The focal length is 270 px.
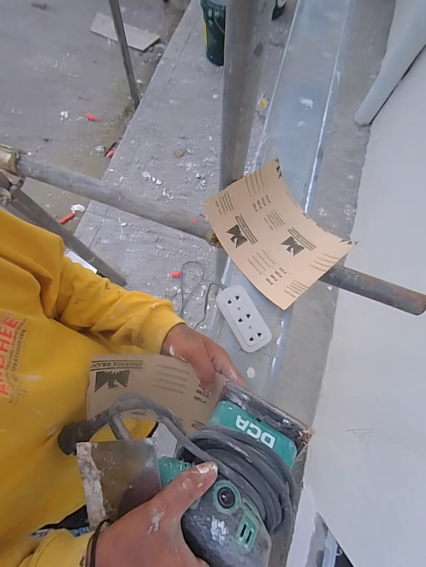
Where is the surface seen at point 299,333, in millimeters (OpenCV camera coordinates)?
(430, 249, 1321)

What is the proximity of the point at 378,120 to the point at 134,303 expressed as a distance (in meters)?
1.747

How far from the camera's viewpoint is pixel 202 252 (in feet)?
4.289

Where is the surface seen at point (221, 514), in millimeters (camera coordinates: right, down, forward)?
(7, 184, 212)

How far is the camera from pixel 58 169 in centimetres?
58.2

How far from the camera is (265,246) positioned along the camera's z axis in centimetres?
51.9

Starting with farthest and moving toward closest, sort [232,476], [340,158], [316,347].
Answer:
[340,158], [316,347], [232,476]

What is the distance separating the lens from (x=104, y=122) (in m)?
1.505

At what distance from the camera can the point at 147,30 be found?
1352mm

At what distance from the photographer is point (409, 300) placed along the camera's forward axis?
550mm

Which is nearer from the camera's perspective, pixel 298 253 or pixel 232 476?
pixel 232 476

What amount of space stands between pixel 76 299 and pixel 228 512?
29.3 centimetres

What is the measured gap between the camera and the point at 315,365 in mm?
1252

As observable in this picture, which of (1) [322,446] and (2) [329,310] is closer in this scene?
(1) [322,446]

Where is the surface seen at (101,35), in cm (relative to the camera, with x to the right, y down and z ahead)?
(-59.4, -132.5, 141.8)

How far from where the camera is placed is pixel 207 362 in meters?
0.310

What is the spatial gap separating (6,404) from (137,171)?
4.319 ft

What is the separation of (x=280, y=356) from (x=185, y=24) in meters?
1.541

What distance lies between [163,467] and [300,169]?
21.89 inches

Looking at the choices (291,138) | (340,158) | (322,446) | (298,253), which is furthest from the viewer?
(340,158)

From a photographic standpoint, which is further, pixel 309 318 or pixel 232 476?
pixel 309 318

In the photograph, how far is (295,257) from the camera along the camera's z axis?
507 millimetres

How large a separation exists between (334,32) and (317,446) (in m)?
1.344
